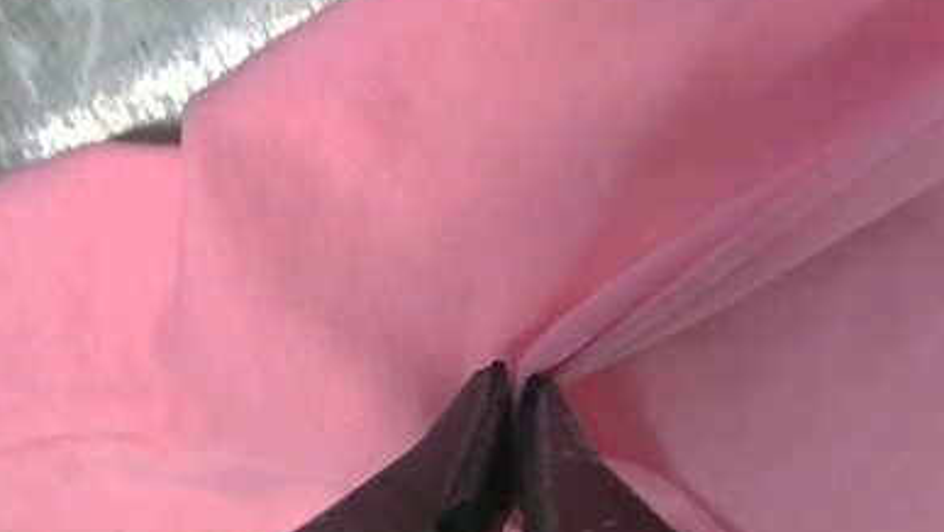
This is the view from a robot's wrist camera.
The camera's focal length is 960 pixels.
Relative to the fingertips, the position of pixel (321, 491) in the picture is lower.
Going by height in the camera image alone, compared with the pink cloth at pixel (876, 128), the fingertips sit lower.
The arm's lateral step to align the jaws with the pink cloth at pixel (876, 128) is 6.0 centimetres to the right.
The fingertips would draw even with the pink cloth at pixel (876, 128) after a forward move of 4.3 centimetres.
